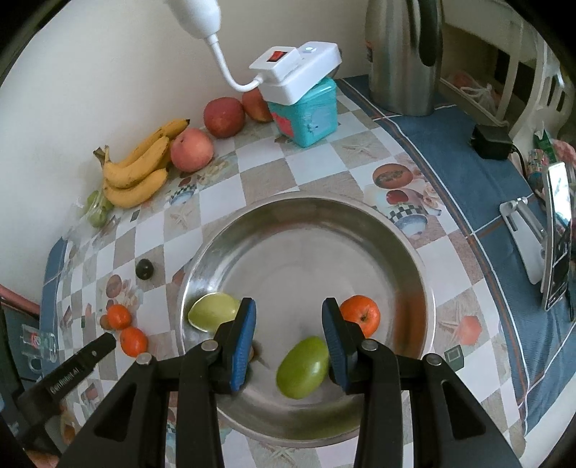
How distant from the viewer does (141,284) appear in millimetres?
265

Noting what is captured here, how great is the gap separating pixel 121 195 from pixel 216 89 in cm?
26.9

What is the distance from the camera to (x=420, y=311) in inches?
5.92

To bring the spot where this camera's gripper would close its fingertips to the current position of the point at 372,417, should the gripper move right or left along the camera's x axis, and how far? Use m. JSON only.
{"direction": "right", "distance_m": 0.022}

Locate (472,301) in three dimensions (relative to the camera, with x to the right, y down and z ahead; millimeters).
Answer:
(185, 54, 158)

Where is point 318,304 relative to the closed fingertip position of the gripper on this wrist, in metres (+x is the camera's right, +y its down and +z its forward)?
(0.028, 0.017, 0.072)

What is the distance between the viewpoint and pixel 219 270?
229mm

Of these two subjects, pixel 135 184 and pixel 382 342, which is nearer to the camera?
pixel 382 342

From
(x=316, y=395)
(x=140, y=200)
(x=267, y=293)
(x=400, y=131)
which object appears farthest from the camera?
(x=140, y=200)

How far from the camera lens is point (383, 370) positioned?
2.39 inches

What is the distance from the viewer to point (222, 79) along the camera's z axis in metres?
0.32

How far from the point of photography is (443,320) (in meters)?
0.16

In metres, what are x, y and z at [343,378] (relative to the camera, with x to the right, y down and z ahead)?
(0.020, 0.047, 0.067)

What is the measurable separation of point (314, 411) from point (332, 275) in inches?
5.15

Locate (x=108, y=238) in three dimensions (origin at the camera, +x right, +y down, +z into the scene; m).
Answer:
(-0.348, -0.017, 0.329)

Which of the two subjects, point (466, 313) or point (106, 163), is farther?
point (106, 163)

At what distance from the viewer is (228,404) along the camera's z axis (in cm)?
15.9

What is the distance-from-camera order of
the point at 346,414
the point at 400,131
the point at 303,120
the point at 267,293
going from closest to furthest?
the point at 346,414
the point at 267,293
the point at 303,120
the point at 400,131

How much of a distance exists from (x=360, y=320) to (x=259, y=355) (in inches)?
3.98

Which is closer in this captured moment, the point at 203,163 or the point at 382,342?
the point at 382,342

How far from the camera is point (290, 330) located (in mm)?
197

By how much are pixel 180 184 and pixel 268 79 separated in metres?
0.23

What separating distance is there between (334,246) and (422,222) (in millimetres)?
102

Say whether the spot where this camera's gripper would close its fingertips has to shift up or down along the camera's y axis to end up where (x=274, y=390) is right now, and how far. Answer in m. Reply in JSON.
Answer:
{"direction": "down", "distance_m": 0.097}

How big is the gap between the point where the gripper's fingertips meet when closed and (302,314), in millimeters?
78

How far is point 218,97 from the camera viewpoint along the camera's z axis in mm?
344

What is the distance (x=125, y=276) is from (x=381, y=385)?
1.188 feet
